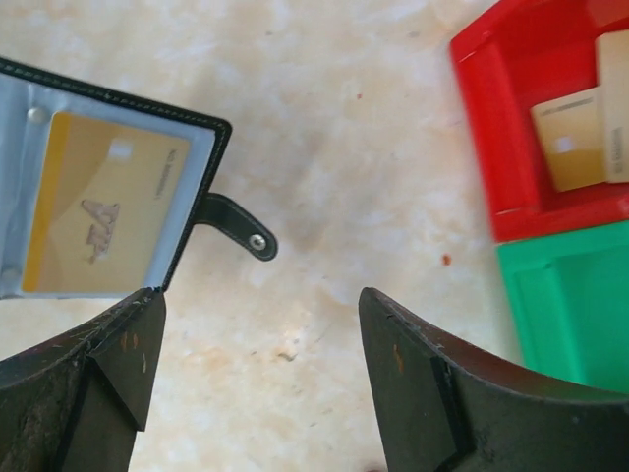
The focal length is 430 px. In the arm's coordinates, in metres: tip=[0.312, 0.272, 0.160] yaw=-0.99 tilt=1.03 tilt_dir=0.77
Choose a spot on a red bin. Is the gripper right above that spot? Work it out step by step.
Red bin: pixel (502, 147)
Where the gripper would land: (327, 296)
Gap right in the image ≈ 0.101 m
Gap up in the image ≈ 0.077 m
Image right, in the arm's axes = (cos(yaw), sin(yaw)) = (cos(-0.99), sin(-0.99)) = (0.549, -0.836)
Image up, in the arm's axes = (-sin(yaw), cos(yaw)) = (0.836, 0.549)
Move = gap right * image right + gap up * image up = 0.101 * (0.549, -0.836) + 0.077 * (0.836, 0.549) = (0.120, -0.042) m
New position = tip + move = (0.312, 0.272) + (0.120, -0.042) = (0.432, 0.230) m
Length of the move = sqrt(0.120^2 + (-0.042)^2) = 0.127 m
Lined up (within 0.02 m)? 0.127 >= 0.02, so no
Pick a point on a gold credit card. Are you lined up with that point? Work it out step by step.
Gold credit card: pixel (104, 206)
Where the gripper would land: (327, 296)
Gap right in the image ≈ -0.069 m
Gap up in the image ≈ 0.037 m
Image right, in the arm's axes = (cos(yaw), sin(yaw)) = (cos(-0.99), sin(-0.99)) = (0.549, -0.836)
Image up, in the arm's axes = (-sin(yaw), cos(yaw)) = (0.836, 0.549)
Move = gap right * image right + gap up * image up = -0.069 * (0.549, -0.836) + 0.037 * (0.836, 0.549) = (-0.007, 0.078) m
New position = tip + move = (0.312, 0.272) + (-0.007, 0.078) = (0.305, 0.350) m
Length of the move = sqrt((-0.007)^2 + 0.078^2) = 0.078 m
Lined up (within 0.02 m)? 0.078 >= 0.02, so no
